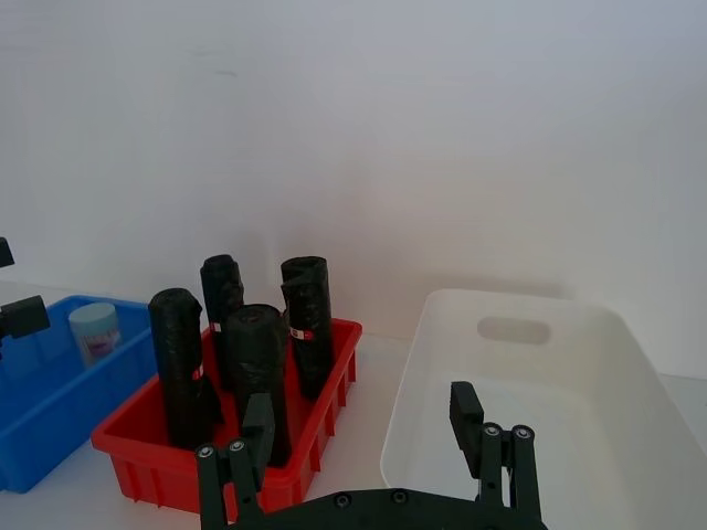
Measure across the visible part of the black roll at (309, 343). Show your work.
Actual span ≈ 15.8 cm
Edges: (303, 258), (314, 399)
Span in pixels = √((314 - 303)² + (399 - 258)²) = 141 px
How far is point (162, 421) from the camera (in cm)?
41.7
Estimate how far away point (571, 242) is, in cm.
50.6
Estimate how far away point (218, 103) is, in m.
0.568
